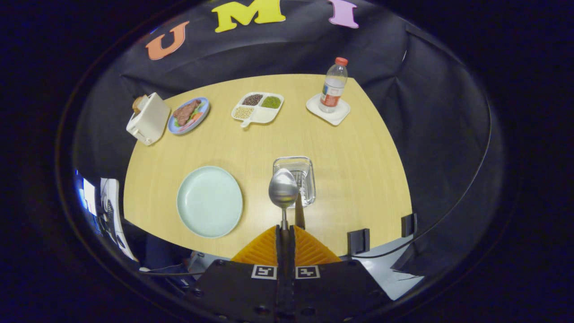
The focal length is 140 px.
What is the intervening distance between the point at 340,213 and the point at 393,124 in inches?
34.61

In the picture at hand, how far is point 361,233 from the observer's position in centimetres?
27.5

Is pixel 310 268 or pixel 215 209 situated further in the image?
pixel 215 209

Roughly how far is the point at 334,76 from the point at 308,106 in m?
0.166

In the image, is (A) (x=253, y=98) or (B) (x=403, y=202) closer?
(B) (x=403, y=202)

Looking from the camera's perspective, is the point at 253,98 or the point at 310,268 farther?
the point at 253,98

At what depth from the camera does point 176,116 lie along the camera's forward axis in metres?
0.427

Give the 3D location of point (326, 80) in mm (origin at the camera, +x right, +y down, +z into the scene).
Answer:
(102, -278, 334)

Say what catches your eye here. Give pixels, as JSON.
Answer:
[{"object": "shiny metal spoon", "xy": [283, 188]}, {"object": "rectangular wire cutlery holder", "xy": [305, 168]}]

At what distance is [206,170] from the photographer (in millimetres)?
346

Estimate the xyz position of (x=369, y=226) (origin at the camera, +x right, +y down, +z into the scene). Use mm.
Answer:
(201, 180, 300)

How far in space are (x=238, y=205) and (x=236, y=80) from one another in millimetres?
683

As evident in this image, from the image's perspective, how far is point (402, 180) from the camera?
1.155 ft

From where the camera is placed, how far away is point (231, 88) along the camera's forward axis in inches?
21.38

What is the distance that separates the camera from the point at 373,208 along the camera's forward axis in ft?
1.053

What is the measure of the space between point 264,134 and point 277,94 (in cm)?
21.1

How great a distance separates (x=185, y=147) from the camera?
402 millimetres

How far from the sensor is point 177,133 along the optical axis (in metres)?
0.399
